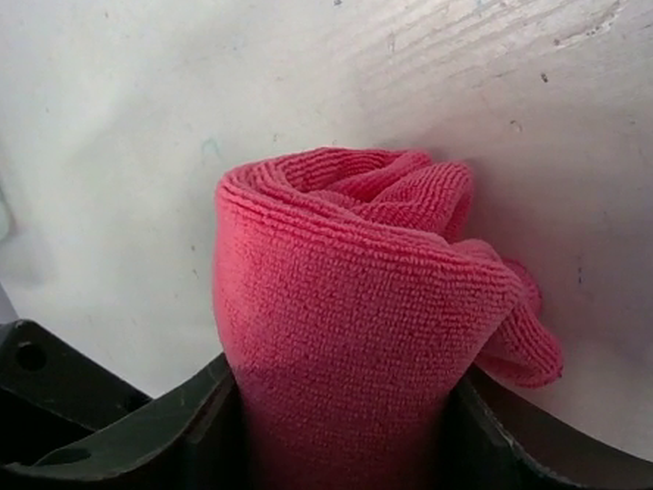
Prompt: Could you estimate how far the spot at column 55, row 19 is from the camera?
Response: about 30 cm

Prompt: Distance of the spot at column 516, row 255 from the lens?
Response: about 16 cm

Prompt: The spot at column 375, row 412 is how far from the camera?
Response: about 10 cm

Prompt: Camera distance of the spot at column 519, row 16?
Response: about 13 cm

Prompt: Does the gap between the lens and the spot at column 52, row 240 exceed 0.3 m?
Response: yes

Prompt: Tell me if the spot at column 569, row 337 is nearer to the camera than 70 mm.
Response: no

